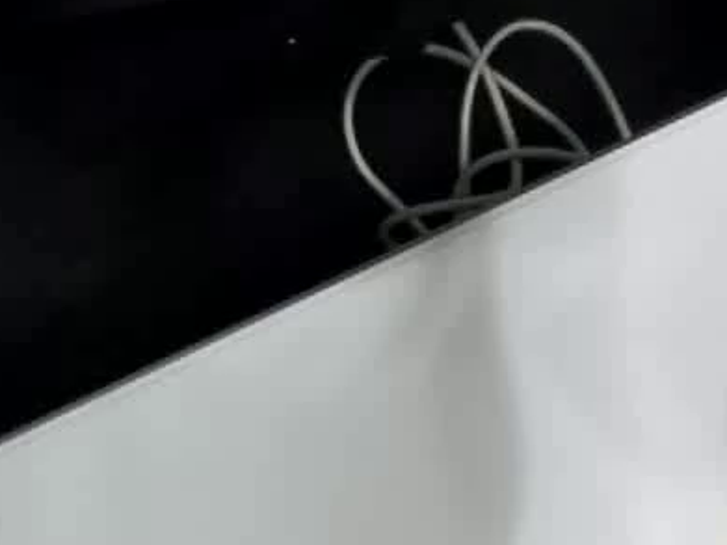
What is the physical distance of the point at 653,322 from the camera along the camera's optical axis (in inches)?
20.04

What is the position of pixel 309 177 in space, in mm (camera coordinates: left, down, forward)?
(48, -80, 1187)

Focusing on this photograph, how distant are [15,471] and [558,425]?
192 mm

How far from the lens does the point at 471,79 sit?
121.4 centimetres

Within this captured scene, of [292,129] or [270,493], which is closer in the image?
[270,493]

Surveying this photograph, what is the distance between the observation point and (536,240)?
0.490 m

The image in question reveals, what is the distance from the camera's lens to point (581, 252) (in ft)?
1.628

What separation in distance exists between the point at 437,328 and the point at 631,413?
0.082m

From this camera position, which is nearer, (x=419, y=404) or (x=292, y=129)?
(x=419, y=404)

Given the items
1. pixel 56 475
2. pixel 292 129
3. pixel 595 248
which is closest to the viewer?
pixel 56 475

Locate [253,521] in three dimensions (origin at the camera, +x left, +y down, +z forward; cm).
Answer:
(3.7, 8.4, 45.9)

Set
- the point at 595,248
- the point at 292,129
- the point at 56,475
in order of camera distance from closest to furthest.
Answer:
the point at 56,475 < the point at 595,248 < the point at 292,129

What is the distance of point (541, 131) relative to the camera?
125.0cm

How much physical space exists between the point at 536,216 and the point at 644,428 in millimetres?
88

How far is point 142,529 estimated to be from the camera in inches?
17.49

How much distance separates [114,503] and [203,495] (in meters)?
0.031

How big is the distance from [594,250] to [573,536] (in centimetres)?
10.2

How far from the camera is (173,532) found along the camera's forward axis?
0.448 meters

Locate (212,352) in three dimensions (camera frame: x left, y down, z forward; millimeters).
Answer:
(50, 26, 451)

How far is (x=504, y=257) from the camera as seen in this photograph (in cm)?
48.6

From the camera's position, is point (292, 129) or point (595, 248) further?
point (292, 129)

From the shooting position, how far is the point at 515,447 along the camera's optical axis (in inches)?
19.42

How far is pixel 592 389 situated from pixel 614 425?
1.6 cm
